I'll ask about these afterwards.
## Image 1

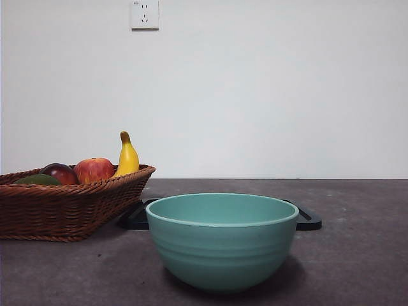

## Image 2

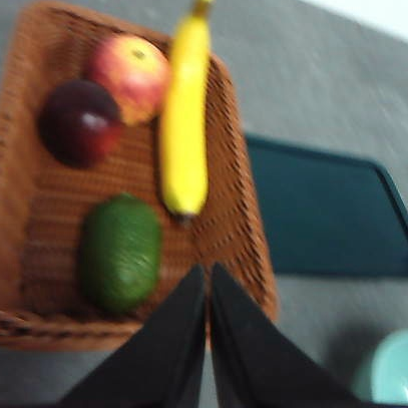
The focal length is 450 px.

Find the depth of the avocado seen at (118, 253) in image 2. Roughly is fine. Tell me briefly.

Roughly 286 millimeters from the viewpoint.

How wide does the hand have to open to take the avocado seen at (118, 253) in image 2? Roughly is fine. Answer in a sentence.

I'd put it at 54 millimeters.

